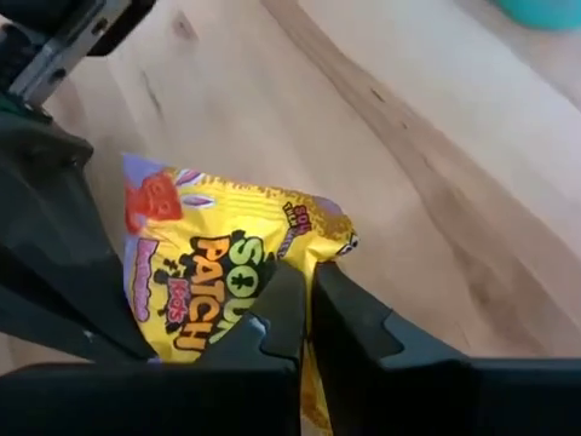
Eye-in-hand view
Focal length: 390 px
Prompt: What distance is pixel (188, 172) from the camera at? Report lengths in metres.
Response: Looks like 0.120 m.

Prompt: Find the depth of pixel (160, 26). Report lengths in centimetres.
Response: 19.2 cm from the camera.

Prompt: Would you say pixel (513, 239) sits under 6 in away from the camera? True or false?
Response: true

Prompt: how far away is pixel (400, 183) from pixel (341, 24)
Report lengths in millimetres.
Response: Around 75 mm.

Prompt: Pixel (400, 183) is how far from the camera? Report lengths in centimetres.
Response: About 13.6 cm from the camera.

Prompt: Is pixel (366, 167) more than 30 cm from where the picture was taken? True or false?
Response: false

